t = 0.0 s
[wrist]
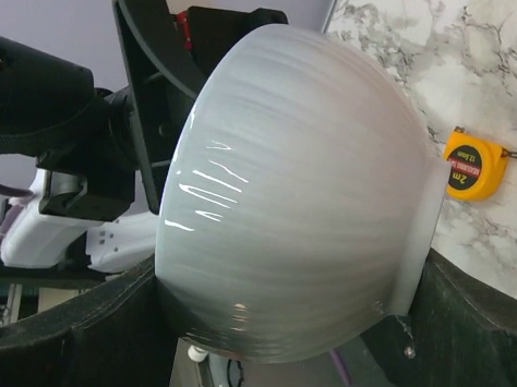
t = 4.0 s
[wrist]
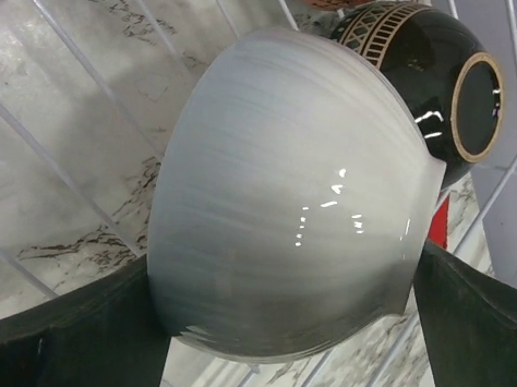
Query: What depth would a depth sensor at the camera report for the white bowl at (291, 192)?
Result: Approx. 10.1 cm.
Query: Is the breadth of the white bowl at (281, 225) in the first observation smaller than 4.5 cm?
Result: No.
